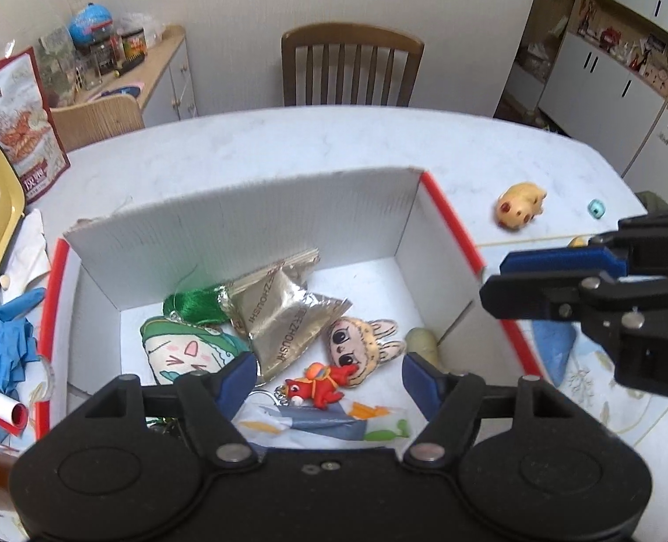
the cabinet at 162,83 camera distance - 54.7 cm.
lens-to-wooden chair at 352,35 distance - 80.6 cm.
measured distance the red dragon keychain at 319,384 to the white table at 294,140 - 32.9 cm.
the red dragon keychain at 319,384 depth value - 21.3 cm.
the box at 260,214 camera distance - 22.7 cm.
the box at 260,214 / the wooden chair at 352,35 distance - 89.5 cm.
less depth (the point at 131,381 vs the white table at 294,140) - The point at 131,381.
